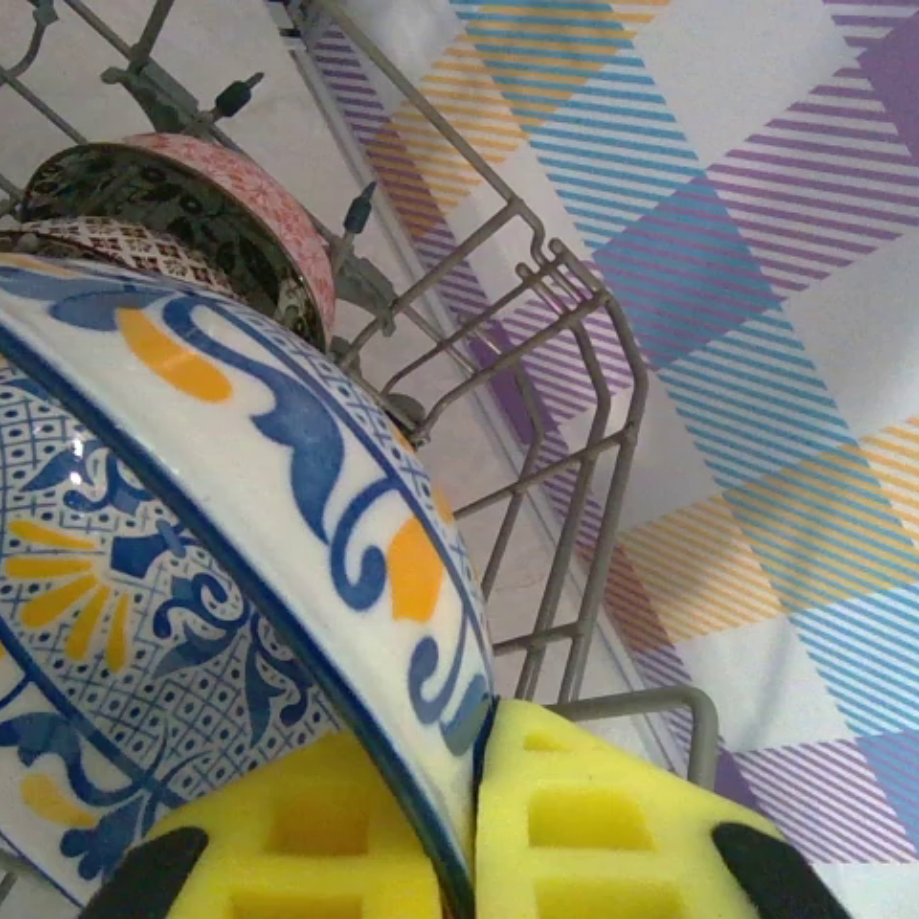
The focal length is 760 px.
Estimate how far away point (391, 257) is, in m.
0.500
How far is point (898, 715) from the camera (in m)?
0.447
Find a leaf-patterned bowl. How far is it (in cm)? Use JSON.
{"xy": [192, 190], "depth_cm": 22.7}
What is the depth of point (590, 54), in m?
0.449
